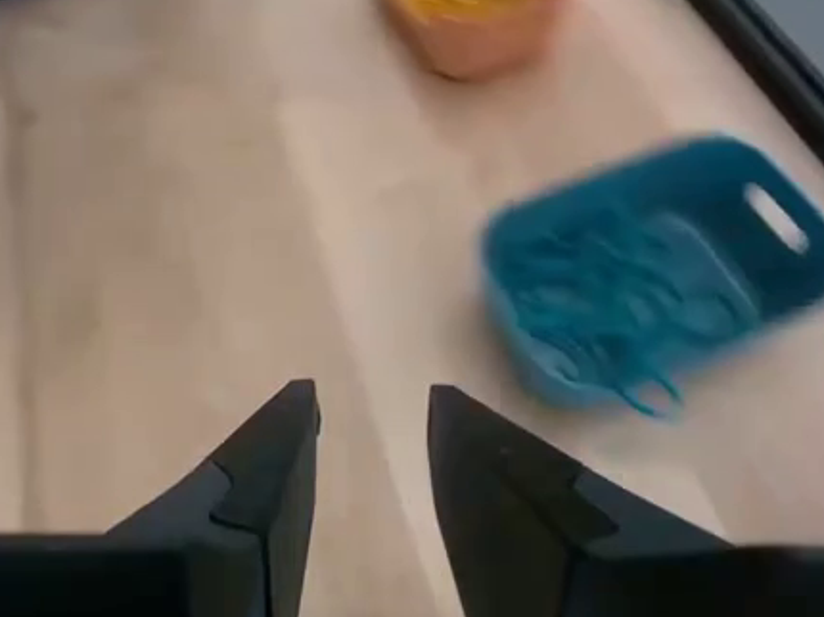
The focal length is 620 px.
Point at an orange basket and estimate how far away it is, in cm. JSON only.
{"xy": [472, 0], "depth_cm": 43.4}
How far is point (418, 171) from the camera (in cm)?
39.8
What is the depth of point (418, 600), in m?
0.289
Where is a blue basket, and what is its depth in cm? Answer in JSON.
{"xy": [646, 271], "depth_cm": 34.0}
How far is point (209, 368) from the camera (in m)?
0.356
